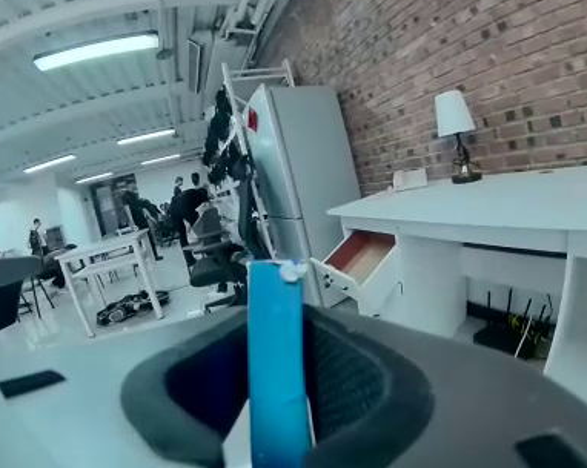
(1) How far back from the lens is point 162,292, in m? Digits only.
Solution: 2.239
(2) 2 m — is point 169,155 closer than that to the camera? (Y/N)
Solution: N
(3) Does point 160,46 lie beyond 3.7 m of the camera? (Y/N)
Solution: N
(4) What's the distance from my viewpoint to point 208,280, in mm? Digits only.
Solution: 1417
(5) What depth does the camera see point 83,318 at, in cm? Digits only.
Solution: 158.0
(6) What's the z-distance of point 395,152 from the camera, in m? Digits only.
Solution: 1.259
